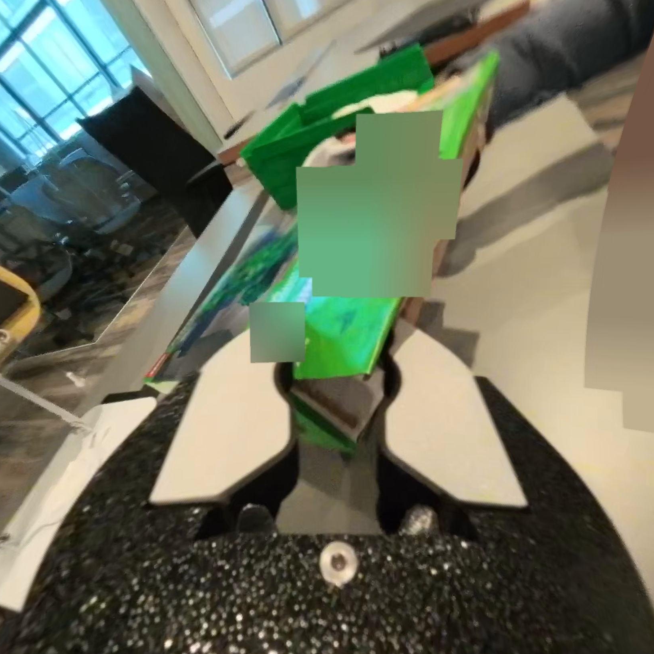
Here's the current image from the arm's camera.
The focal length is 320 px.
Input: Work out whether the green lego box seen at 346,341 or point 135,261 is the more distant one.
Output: point 135,261
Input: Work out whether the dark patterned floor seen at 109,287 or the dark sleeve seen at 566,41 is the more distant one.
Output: the dark patterned floor
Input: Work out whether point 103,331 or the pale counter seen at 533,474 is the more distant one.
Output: point 103,331
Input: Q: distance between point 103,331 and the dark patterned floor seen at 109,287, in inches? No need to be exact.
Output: 27 inches
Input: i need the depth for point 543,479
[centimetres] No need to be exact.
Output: 6 centimetres
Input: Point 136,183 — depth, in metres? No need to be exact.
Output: 3.34 metres
